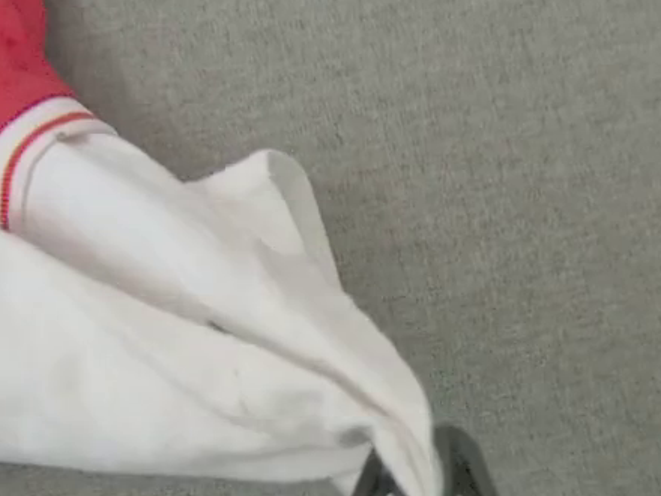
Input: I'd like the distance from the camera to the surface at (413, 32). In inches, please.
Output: It's 9.0 in away.
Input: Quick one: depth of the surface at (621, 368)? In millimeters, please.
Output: It's roughly 174 mm from the lens.
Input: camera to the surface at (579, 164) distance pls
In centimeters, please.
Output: I'd estimate 19.5 cm.
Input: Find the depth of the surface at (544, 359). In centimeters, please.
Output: 17.8 cm or so.
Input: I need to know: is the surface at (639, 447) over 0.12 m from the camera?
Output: yes
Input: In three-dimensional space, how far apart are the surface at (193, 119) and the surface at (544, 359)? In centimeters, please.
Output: About 12.6 cm.
